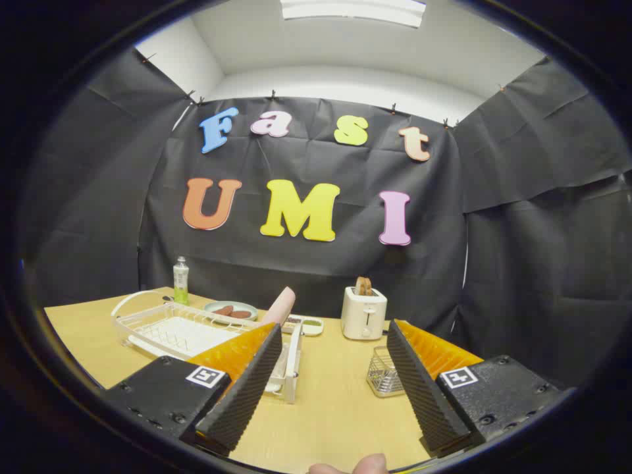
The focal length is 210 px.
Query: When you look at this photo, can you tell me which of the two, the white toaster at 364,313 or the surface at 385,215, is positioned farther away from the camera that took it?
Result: The surface at 385,215.
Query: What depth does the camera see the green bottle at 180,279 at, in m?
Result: 0.623 m.
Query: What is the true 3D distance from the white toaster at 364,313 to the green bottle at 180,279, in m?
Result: 0.629 m.
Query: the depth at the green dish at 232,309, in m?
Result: 0.674 m.
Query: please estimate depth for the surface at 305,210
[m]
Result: 0.940 m.
